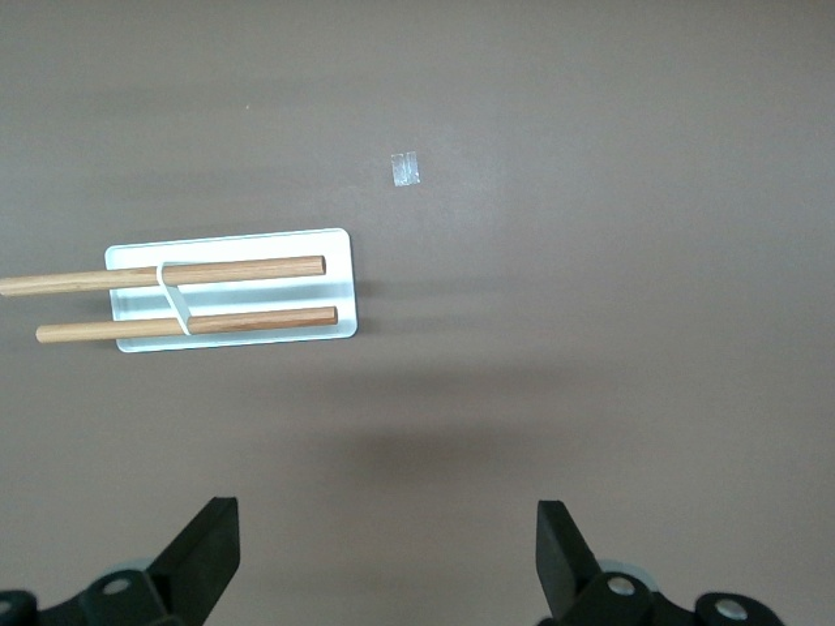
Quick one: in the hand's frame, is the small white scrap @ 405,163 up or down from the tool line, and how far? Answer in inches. The TCP, moving up or down in gripper coordinates to center on the small white scrap @ 405,163, needs to go 7.1 inches up.
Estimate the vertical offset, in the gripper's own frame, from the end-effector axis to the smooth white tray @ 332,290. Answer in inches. The TCP, moving up or down in the gripper frame to center on the smooth white tray @ 332,290, needs to go 2.4 inches up.
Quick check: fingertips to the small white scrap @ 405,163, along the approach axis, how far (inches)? Measured along the approach axis, the fingertips are short of the small white scrap @ 405,163 by 13.1 inches.
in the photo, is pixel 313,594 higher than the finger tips No.
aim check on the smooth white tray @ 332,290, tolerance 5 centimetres no
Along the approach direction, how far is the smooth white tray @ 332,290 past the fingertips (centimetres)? In the pointing direction, the distance still to close between the jaws and the smooth white tray @ 332,290 is 33.3 centimetres.
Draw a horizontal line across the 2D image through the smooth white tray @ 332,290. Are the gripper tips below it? Yes.
